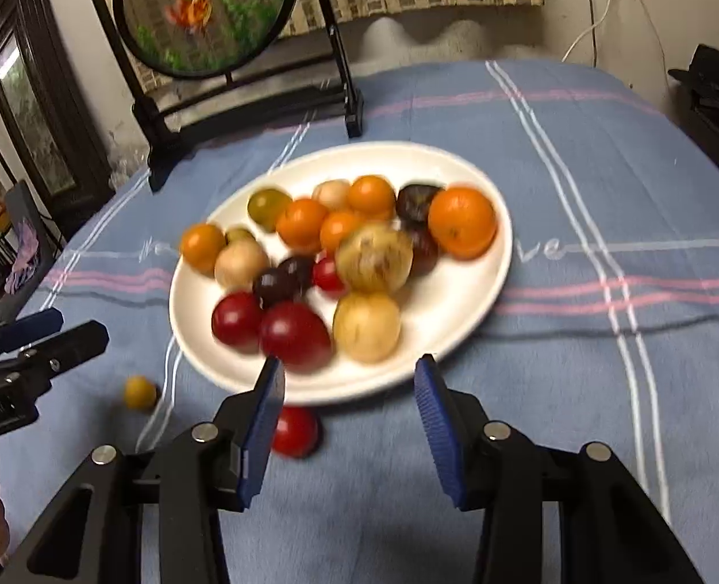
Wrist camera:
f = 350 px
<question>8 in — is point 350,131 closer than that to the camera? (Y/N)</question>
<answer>N.</answer>
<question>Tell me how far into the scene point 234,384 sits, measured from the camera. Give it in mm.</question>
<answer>Looks like 180 mm.</answer>
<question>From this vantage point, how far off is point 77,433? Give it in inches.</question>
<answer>Roughly 8.3 in.</answer>
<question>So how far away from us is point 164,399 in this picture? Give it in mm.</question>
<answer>About 221 mm.</answer>
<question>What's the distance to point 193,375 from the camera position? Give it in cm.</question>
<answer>Around 22.6 cm.</answer>
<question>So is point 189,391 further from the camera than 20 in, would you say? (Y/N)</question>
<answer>N.</answer>
